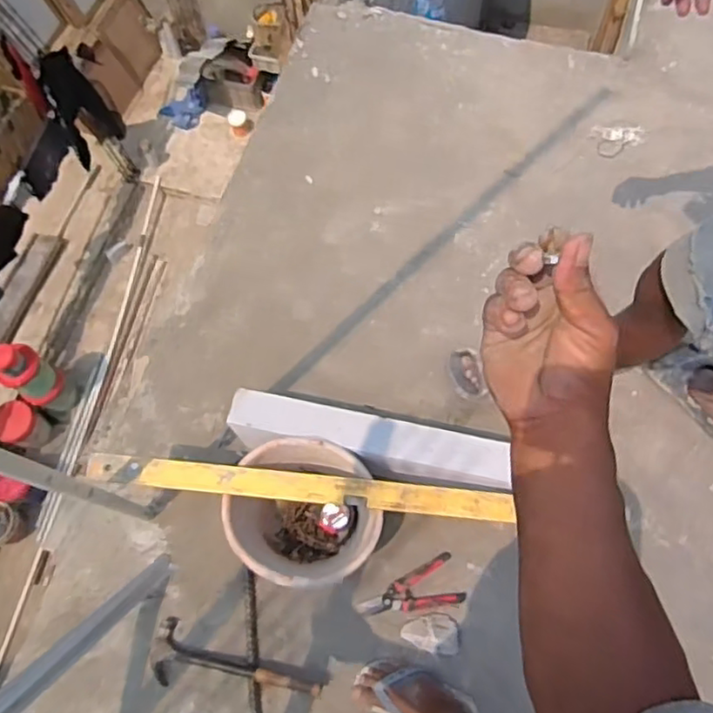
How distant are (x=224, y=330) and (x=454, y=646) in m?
0.873

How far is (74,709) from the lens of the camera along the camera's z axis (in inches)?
48.46

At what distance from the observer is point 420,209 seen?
168.5 centimetres

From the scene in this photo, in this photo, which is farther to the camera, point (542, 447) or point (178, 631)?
point (178, 631)

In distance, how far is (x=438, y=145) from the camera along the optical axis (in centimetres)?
176.2

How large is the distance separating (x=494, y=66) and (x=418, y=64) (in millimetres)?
215

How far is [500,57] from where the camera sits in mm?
1876

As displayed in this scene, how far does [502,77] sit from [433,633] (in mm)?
1477

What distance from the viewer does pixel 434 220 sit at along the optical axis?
5.441 ft

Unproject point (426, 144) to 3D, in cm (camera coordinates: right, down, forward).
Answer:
(18.7, -56.8, 176.8)

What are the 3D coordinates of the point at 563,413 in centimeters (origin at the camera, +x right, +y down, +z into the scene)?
(12.3, 3.4, 38.1)

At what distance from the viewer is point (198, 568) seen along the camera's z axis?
1.326m

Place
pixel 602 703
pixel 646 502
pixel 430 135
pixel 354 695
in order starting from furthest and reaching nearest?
1. pixel 430 135
2. pixel 646 502
3. pixel 354 695
4. pixel 602 703

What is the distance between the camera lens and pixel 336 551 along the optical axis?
1339 mm

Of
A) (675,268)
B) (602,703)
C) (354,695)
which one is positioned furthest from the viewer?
(354,695)

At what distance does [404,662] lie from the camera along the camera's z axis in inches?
48.78

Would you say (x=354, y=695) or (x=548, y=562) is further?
(x=354, y=695)

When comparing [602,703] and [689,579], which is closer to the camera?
[602,703]

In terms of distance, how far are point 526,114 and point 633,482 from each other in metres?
1.019

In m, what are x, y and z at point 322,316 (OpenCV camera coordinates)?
(-0.083, -0.095, 1.574)

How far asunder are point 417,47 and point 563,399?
1.766 m

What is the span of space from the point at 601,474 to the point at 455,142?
60.15 inches

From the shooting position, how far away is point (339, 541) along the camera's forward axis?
134.2 centimetres
